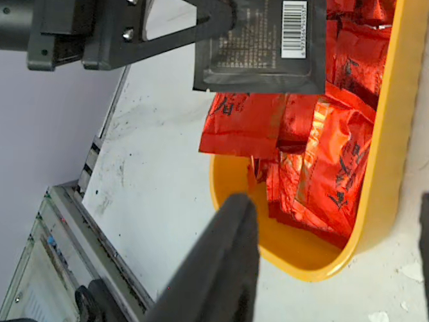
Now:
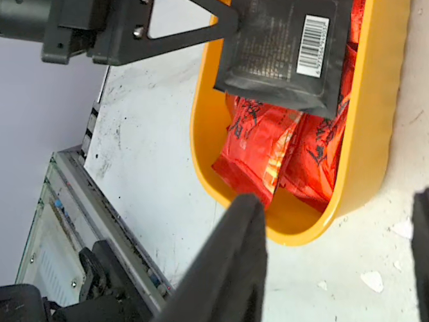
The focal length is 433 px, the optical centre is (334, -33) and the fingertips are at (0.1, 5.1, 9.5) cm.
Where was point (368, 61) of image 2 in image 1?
[386, 113]
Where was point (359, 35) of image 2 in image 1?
[380, 89]
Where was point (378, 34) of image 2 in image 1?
[395, 87]
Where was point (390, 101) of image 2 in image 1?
[401, 149]
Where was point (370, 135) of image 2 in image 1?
[385, 180]
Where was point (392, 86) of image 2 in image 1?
[404, 135]
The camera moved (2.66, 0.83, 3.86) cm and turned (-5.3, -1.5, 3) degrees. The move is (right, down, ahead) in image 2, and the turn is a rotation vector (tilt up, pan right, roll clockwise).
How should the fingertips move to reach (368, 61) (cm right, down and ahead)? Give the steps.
Same point in image 1: (386, 113)
Lens distortion: small
Corrected for the turn = (386, 113) rotated by (5.3, 1.5, -3) degrees = (402, 67)
Parallax in x = 402 - 368 = 34 px
Pixels from centre = 402 - 334 = 68 px
Depth = (focal length * move right - pixels from centre * move ahead) / parallax = (433 * 2.66 - 68 * 3.86) / 34 = (1151.78 - 262.48) / 34 = 889.3 / 34 = 26.2 cm
Right of the camera: about 2.1 cm
Down from the camera: about 5.3 cm
Offset = (right, down, depth) - fingertips = (2.1, 5.3, 26.2) - (0.1, 5.1, 9.5) = (2.0, 0.2, 16.7) cm
Is that point where the fingertips would close? no
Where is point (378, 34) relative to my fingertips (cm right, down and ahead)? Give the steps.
Same point in image 1: (395, 87)
Lens distortion: small
Corrected for the turn = (395, 87) rotated by (5.3, 1.5, -3) degrees = (410, 42)
Parallax in x = 410 - 378 = 32 px
Pixels from centre = 410 - 334 = 76 px
Depth = (focal length * move right - pixels from centre * move ahead) / parallax = (433 * 2.66 - 76 * 3.86) / 32 = (1151.78 - 293.36) / 32 = 858.42 / 32 = 26.8 cm
Right of the camera: about 2.7 cm
Down from the camera: about 3.9 cm
Offset = (right, down, depth) - fingertips = (2.7, 3.9, 26.8) - (0.1, 5.1, 9.5) = (2.6, -1.2, 17.3) cm
Is that point where the fingertips would close? no
